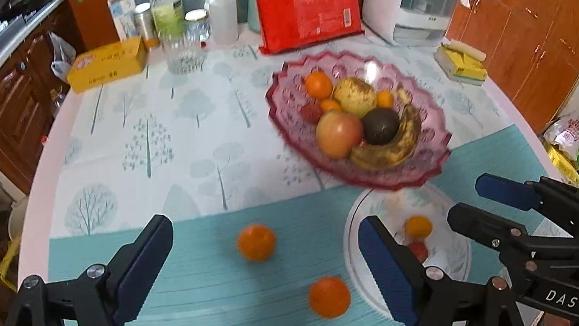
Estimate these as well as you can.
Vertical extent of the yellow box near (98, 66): 4.9 centimetres
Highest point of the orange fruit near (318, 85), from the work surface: 6.3 centimetres
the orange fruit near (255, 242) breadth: 4.0 centimetres
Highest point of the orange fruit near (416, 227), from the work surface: 2.8 centimetres
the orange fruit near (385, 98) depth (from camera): 37.7 centimetres
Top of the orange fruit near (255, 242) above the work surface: 3.4 centimetres
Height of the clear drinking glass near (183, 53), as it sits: 8.2 centimetres
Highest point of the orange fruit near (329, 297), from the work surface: 3.9 centimetres
